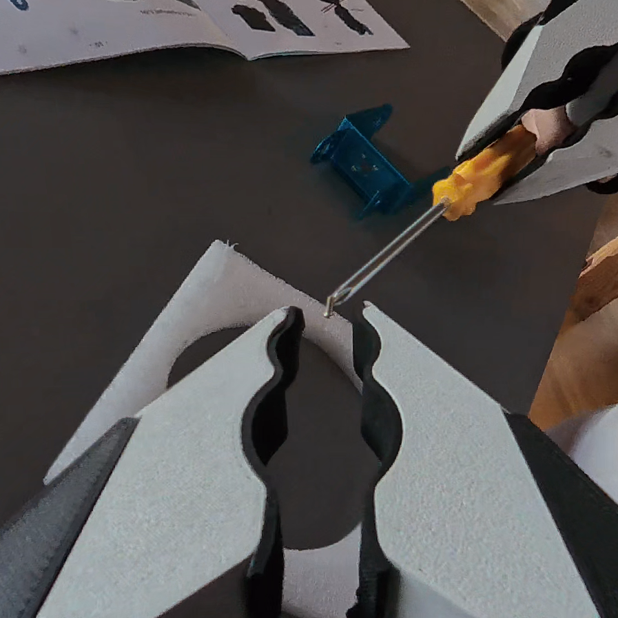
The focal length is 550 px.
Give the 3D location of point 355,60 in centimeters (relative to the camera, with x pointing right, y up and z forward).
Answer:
(3.7, 18.2, 43.6)

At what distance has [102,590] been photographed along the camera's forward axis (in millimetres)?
66

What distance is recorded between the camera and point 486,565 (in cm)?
6.6

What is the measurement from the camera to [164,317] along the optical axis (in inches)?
7.80

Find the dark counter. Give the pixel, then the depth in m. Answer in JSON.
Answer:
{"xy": [98, 199], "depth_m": 0.233}

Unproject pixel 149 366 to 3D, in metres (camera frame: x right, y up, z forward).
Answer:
(-0.052, -0.021, 0.185)

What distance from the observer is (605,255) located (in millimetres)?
2460

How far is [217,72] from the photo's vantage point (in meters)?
0.333

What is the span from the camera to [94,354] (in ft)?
0.626

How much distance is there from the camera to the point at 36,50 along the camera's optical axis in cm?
26.6

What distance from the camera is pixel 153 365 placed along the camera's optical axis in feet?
0.610

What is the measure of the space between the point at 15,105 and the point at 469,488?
243 mm

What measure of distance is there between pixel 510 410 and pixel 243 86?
0.237 m
